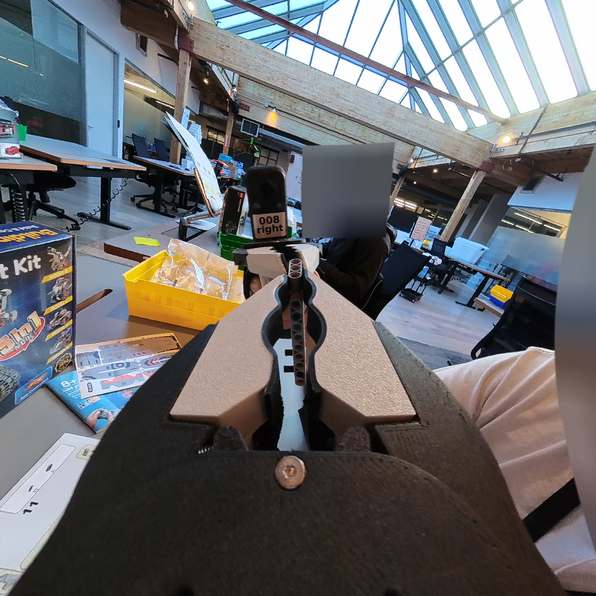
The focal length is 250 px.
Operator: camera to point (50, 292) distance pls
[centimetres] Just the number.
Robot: 32.4
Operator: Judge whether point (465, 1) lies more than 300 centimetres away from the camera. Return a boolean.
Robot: true
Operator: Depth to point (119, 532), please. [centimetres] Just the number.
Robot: 4.3
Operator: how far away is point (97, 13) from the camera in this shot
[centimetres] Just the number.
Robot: 442.5
